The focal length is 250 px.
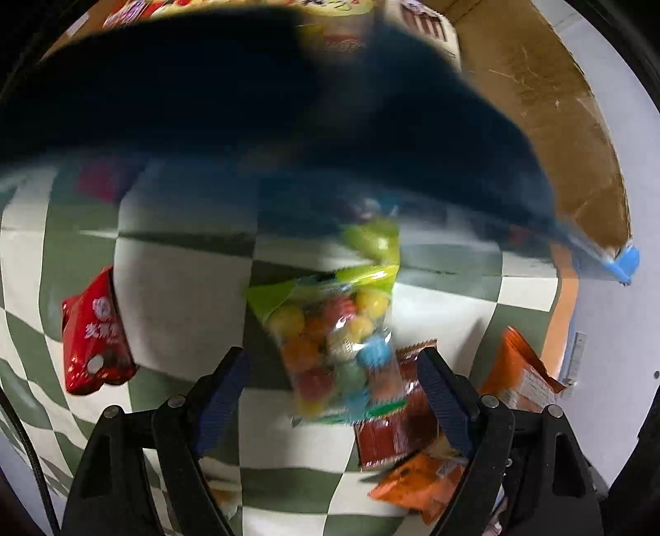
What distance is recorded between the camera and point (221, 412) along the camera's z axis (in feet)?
0.247

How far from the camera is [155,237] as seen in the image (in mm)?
103

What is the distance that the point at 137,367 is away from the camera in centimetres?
10.5

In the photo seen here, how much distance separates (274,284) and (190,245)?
0.046 meters

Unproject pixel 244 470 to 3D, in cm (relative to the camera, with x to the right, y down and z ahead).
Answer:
(-5.8, 13.2, 12.5)

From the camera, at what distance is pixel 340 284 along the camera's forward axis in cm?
11.8

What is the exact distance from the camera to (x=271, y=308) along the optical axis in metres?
0.114

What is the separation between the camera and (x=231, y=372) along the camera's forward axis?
0.089 meters

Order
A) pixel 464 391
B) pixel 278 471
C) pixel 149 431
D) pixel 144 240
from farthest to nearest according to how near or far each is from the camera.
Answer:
1. pixel 278 471
2. pixel 144 240
3. pixel 464 391
4. pixel 149 431

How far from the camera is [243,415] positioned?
0.122m

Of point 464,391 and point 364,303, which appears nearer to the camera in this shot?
point 464,391

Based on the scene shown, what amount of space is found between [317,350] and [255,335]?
3.2 cm

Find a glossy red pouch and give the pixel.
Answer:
[95, 334]

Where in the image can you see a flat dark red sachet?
[396,425]

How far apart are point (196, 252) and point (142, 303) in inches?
1.65

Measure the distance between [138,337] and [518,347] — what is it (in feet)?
0.756

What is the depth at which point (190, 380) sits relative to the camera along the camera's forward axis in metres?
0.112

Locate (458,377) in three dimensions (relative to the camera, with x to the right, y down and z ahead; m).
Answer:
(0.051, 0.040, 0.084)
